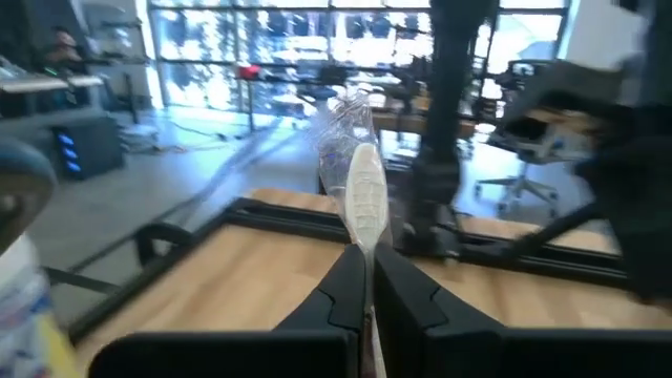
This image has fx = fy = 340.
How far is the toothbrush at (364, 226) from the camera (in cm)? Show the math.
Actual size: about 1.2 cm
Edges: (349, 226), (385, 226)
Size in the image = 385 - 349 = 36 px
Distance from the camera = focal length * actual size / size in the image = 340 * 1.2 / 36 = 11.3 cm
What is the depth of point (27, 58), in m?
2.87
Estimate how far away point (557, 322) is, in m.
0.43
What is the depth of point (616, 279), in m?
0.50
